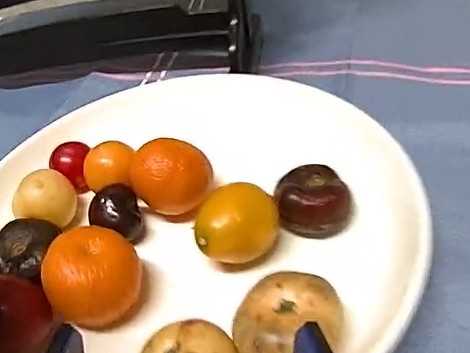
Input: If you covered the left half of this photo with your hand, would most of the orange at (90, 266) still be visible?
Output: no
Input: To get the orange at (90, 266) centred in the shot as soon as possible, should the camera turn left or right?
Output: left
